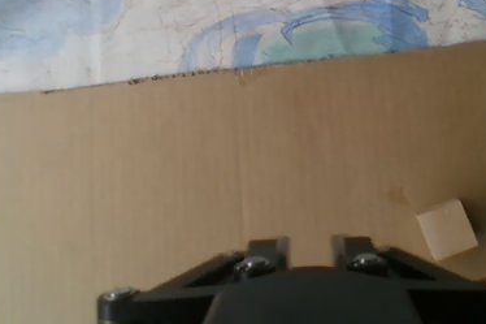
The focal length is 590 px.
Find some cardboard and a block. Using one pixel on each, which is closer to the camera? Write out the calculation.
Cardboard: pixel (118, 180), depth ≈ 43.8 cm
Block: pixel (445, 224), depth ≈ 38.3 cm
Compare the depths: 38.3 < 43.8
Closer: block
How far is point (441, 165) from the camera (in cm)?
41.5
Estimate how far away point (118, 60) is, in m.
0.46
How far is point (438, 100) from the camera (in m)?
0.42
